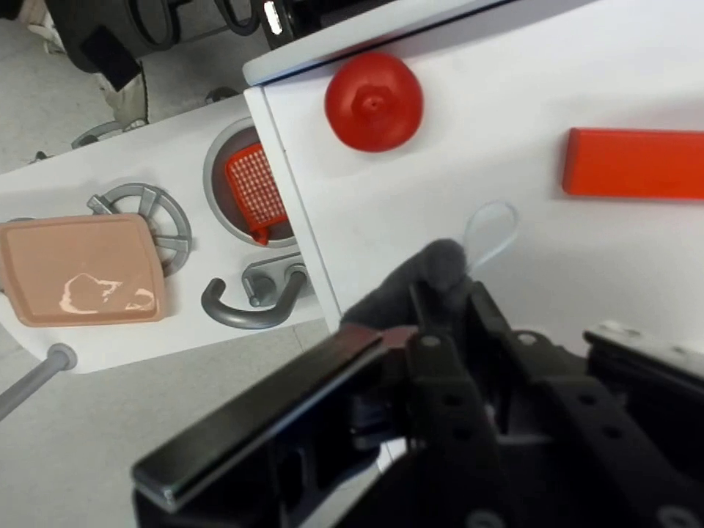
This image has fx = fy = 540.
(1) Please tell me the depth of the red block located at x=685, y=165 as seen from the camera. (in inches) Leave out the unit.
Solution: 9.0
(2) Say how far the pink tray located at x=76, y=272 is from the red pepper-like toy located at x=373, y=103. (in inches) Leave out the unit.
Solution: 24.3
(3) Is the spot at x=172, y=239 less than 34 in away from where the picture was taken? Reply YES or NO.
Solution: YES
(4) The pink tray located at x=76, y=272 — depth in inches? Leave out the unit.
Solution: 27.6
